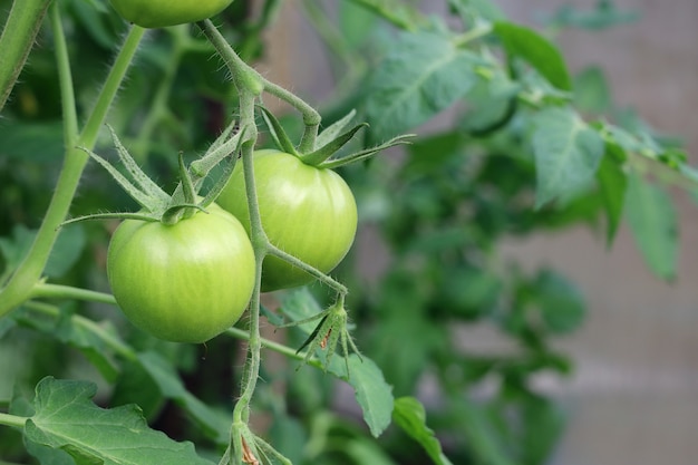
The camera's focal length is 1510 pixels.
> Is the green tomato near [182, 274] or is the green leaf near [358, 366] the farther one from the camera?
The green leaf.
> Would a 0.03 meters slot accommodate the green tomato near [182, 274] widthwise?
Nope.
> What is the real-world size of the tomato calyx near [184, 189] at its longest?
About 0.070 meters.
